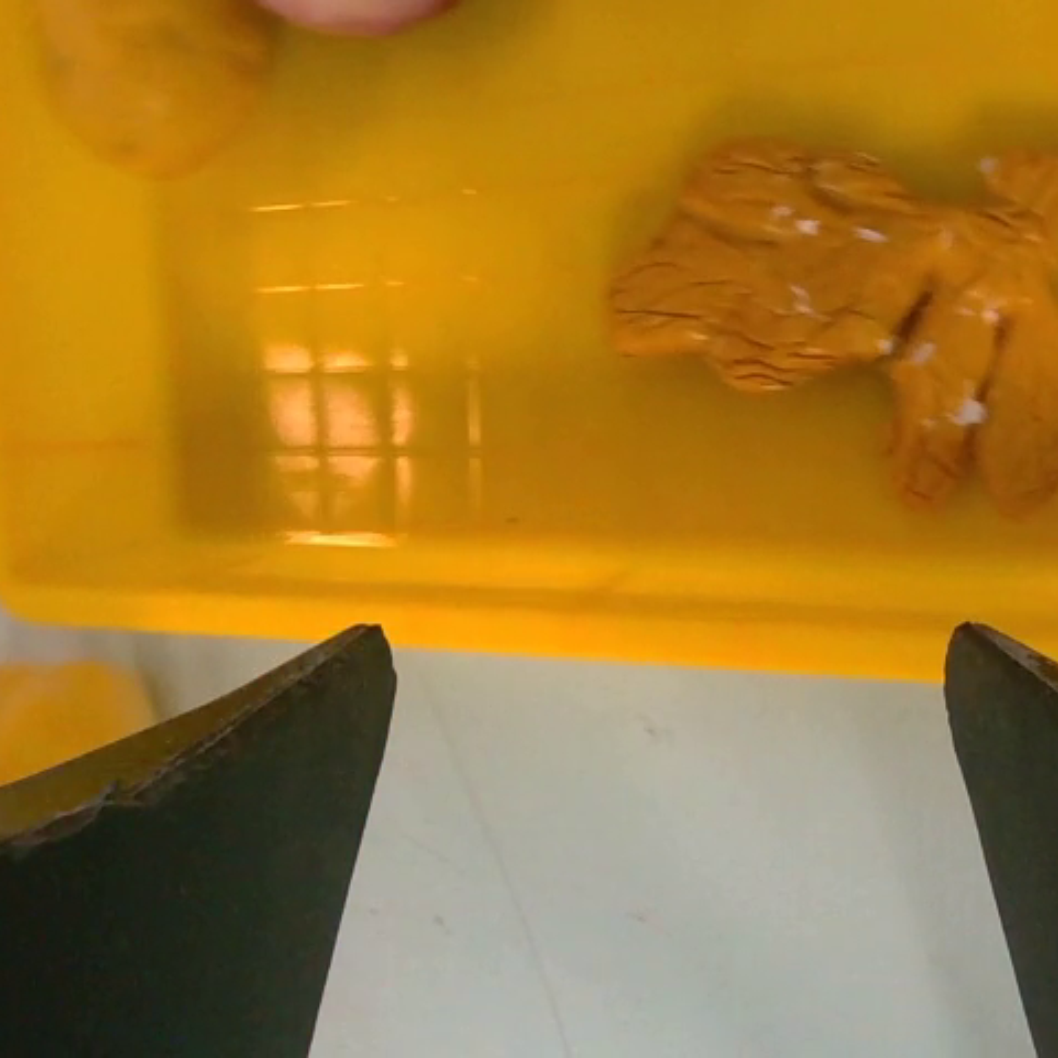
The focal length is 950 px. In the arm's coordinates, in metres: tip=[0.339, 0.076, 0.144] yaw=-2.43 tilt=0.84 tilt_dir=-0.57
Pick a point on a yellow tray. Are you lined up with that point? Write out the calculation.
Yellow tray: at (316, 424)
Where the gripper would land if lowered straight down: (805, 556)
Gap right in the picture ≈ -0.160 m
Gap up in the picture ≈ 0.039 m
Picture right, in the arm's axes = (cos(yaw), sin(yaw)) = (cos(-2.43), sin(-2.43)) = (-0.757, -0.653)
Picture up, in the arm's axes = (-sin(yaw), cos(yaw)) = (0.653, -0.757)
Move = gap right × picture right + gap up × picture up = -0.160 × (-0.757, -0.653) + 0.039 × (0.653, -0.757) = (0.147, 0.075) m
Target = tip + move = (0.339, 0.076) + (0.147, 0.075) = (0.486, 0.151) m
Length of the move = √(0.147² + 0.075²) = 0.165 m
Lined up (within 0.02 m)? 0.165 ≥ 0.02, so no
